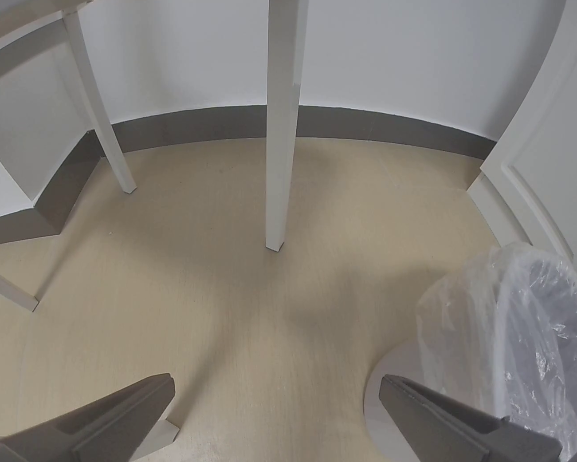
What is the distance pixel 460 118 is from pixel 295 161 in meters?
0.588

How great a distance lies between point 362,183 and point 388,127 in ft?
0.842

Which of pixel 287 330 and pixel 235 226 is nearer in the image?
pixel 287 330

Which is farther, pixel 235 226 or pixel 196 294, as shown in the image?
pixel 235 226

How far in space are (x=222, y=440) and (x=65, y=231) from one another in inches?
21.00

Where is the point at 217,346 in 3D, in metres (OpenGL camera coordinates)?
(-0.101, -0.163, -0.289)

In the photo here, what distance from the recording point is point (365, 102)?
586 mm

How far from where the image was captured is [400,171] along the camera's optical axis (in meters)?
0.601

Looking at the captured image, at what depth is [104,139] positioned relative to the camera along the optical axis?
1.145ft

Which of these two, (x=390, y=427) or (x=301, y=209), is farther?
(x=301, y=209)

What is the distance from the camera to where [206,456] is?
19.2 cm

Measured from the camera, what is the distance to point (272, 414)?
0.239 metres

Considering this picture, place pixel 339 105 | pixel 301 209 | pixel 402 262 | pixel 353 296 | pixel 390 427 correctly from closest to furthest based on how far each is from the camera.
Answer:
pixel 390 427 → pixel 353 296 → pixel 402 262 → pixel 301 209 → pixel 339 105

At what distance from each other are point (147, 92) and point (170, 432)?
0.682 metres

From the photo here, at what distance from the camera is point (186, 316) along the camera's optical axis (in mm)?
311

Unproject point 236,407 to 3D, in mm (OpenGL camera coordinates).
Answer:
(-67, -230, -240)

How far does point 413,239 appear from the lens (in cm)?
45.1

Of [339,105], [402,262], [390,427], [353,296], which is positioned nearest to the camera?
[390,427]

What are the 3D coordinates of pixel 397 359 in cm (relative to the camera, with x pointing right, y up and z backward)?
(17.2, -19.2, -29.9)

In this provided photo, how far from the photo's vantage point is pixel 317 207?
18.81 inches

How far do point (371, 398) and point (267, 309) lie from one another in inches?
8.06

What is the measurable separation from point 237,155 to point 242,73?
0.202 m

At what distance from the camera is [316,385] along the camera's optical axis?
0.270 meters
